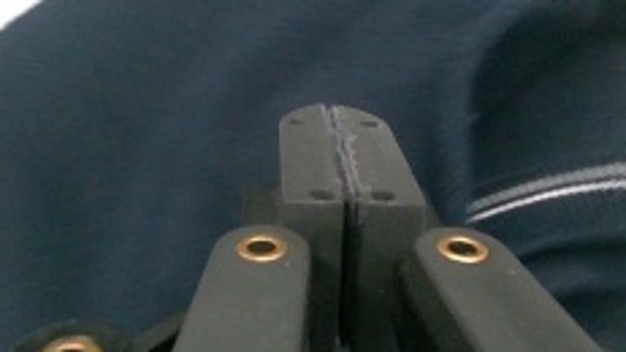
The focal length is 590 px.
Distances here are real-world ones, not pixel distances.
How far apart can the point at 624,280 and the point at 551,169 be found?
0.035 m

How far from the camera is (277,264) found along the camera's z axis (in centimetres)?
7.4

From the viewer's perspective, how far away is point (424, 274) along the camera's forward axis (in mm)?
74

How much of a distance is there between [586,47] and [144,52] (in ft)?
0.536

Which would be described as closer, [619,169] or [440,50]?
[619,169]

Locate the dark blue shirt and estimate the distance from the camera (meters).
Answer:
(115, 152), 0.203 meters

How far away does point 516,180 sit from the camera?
177 millimetres

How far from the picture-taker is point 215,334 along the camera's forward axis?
0.061 meters

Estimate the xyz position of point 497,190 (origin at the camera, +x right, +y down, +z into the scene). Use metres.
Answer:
(0.054, 0.004, 0.177)

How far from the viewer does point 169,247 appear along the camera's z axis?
178 mm

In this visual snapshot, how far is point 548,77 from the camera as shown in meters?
0.198

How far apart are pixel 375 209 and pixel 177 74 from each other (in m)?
0.160

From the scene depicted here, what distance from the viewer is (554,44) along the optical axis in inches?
7.79

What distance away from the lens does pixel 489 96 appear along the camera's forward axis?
19.8cm

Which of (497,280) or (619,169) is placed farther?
(619,169)

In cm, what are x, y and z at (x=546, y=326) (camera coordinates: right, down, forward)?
(2.4, 1.5, 6.3)

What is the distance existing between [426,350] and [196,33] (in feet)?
0.638

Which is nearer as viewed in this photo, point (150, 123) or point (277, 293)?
point (277, 293)
